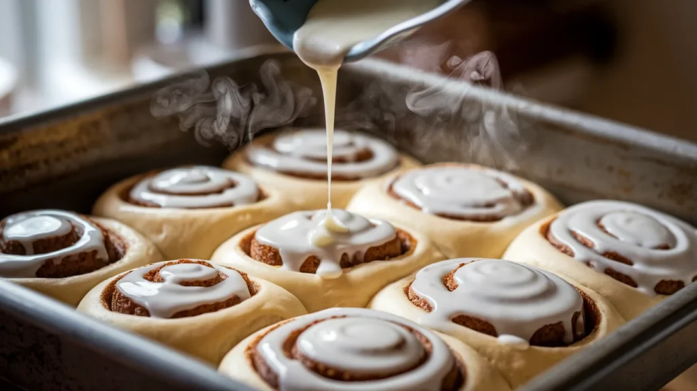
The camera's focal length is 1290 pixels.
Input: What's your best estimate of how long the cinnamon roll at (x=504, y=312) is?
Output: 3.4 inches
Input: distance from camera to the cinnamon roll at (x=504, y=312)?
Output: 18.2 inches
